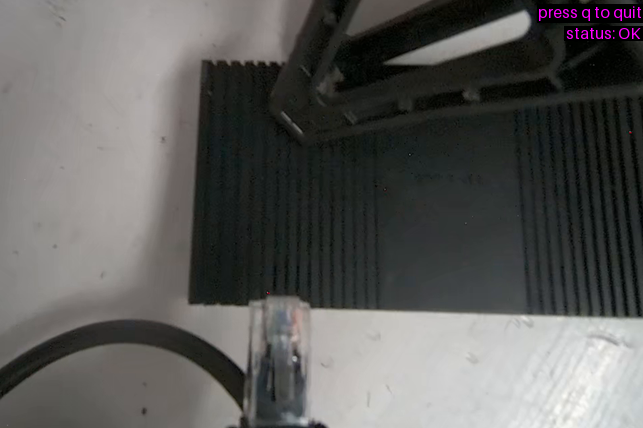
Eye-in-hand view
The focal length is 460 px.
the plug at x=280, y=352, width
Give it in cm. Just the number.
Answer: 1.2
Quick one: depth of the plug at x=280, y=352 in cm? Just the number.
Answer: 8.8
